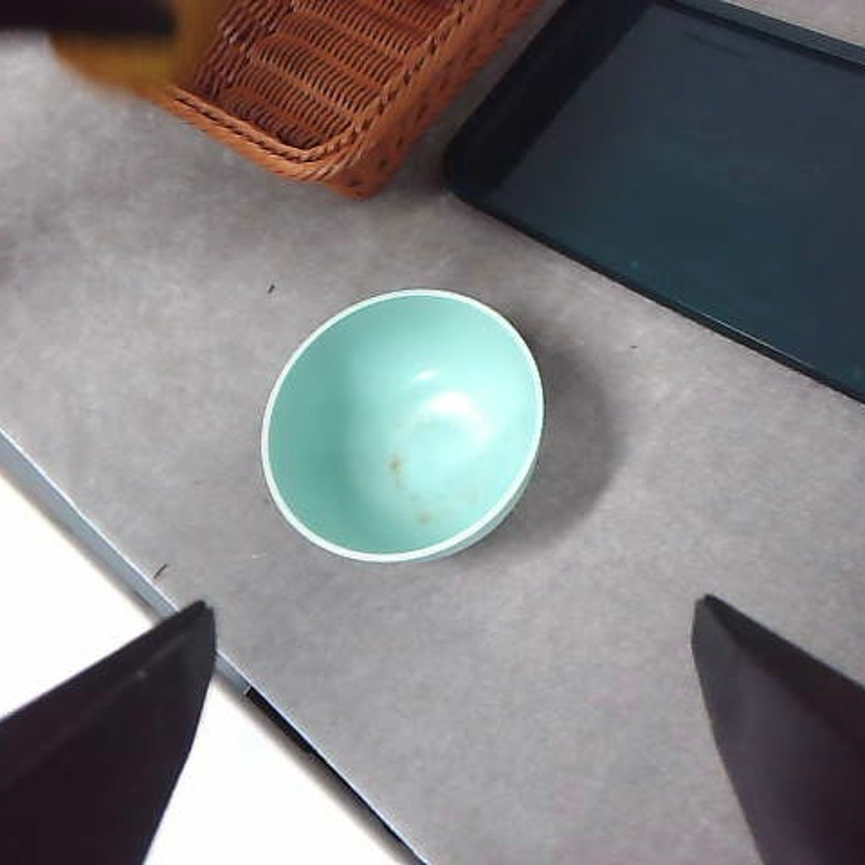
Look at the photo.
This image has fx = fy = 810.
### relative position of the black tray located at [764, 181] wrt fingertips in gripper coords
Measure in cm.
14.7 cm to the right / 4.2 cm up / 29.8 cm forward

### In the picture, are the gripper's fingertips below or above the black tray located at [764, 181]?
below

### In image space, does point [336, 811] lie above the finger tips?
no

